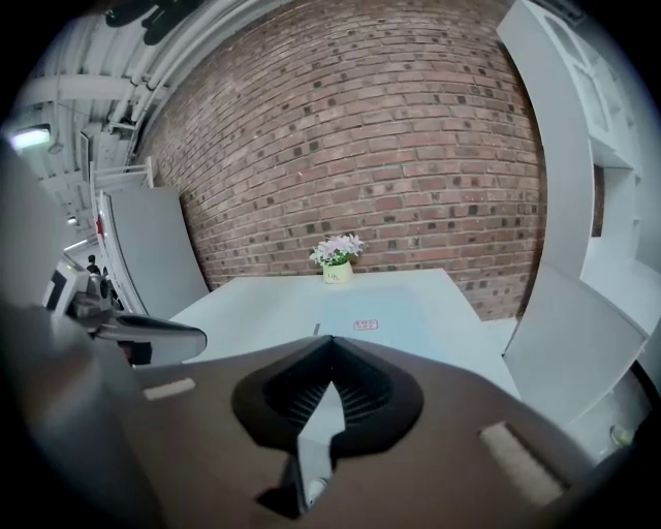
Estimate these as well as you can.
[request] farther from camera: the spot at (208, 306) or the spot at (360, 151)?
[reply] spot at (208, 306)
[request] So which is further, the spot at (373, 272) or the spot at (430, 352)?
[reply] spot at (373, 272)
[request] Find the difference in distance from the camera, the spot at (318, 272) versus the spot at (333, 280). [meters] Roughly is fine.
[reply] 0.14
[request] what is distance between the spot at (268, 286) and the spot at (208, 306)
[meters] Roughly is fine.
[reply] 0.32
[request] distance from camera to the spot at (268, 286) in meters? Roughly is fine.
[reply] 0.74
[request] Estimate the real-world distance between the spot at (318, 272) and the spot at (430, 352). [meters] Roughly is fine.
[reply] 0.61
